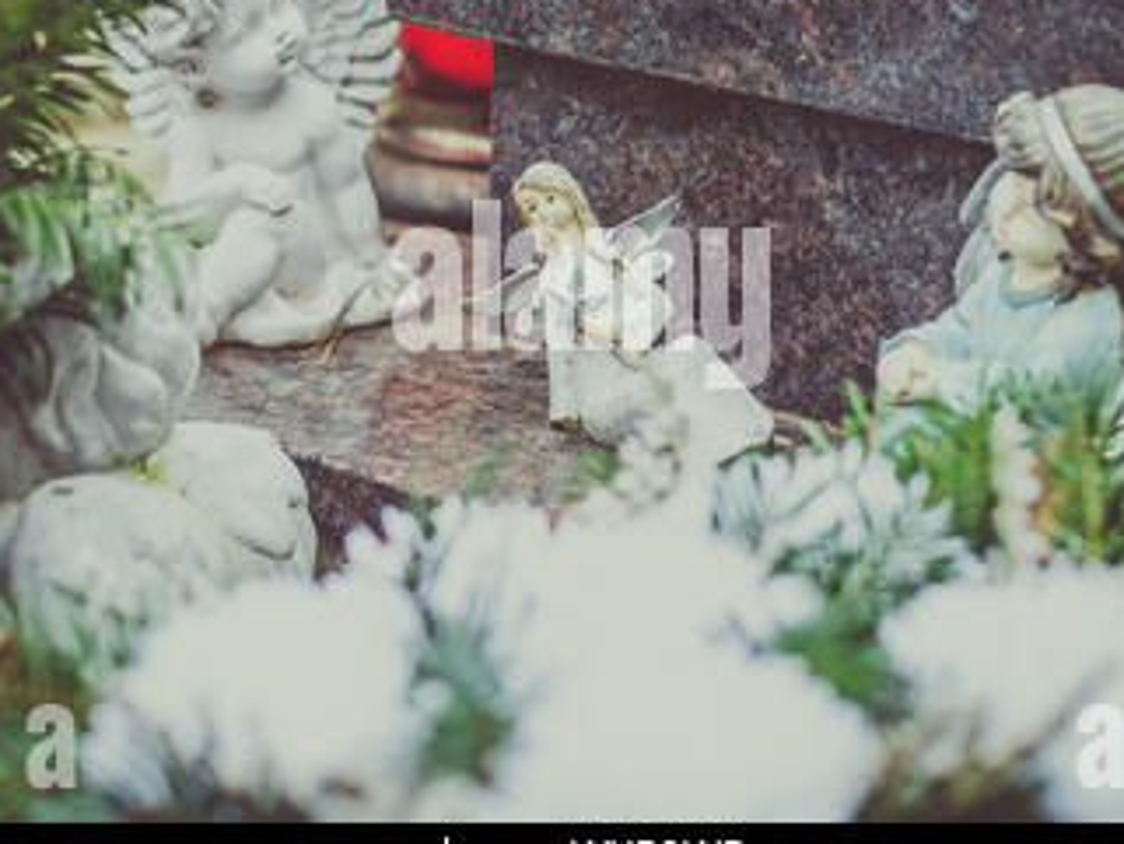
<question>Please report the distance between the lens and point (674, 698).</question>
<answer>Point (674, 698) sits about 27.7 inches away.</answer>
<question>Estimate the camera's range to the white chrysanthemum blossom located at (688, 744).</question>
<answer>I'd estimate 27.5 inches.</answer>
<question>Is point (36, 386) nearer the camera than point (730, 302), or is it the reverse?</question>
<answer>It's point (36, 386).</answer>
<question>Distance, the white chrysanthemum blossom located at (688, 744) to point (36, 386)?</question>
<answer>Straight line: 8.3 inches.</answer>
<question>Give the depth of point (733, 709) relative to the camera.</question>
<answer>It's 27.6 inches away.</answer>
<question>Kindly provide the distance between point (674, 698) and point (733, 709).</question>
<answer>About 0.5 inches, straight-line.</answer>
